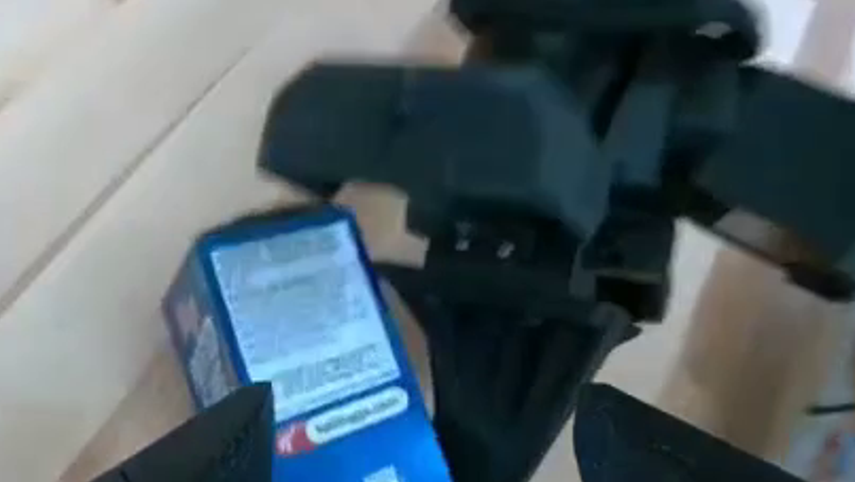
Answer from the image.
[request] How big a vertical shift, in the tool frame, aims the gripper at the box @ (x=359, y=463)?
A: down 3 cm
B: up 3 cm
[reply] A
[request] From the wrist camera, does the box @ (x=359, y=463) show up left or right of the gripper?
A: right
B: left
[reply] B
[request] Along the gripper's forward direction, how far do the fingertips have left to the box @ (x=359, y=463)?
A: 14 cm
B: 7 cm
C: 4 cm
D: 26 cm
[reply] C
